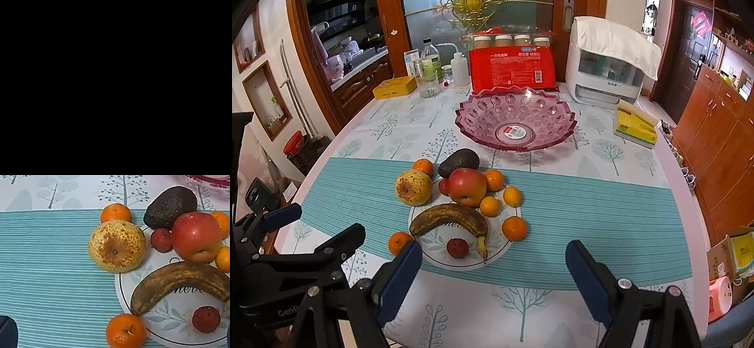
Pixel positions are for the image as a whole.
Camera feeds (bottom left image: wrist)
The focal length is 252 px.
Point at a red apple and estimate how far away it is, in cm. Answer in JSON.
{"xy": [196, 235], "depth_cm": 29.4}
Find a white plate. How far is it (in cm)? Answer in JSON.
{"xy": [174, 333], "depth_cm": 28.2}
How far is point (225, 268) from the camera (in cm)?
30.8
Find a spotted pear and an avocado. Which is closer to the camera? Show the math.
Spotted pear: pixel (118, 246), depth ~ 29.7 cm
Avocado: pixel (169, 207), depth ~ 33.2 cm
Comparison: 29.7 < 33.2
Closer to the camera: spotted pear
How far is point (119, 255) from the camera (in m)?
0.30
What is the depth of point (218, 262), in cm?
31.3
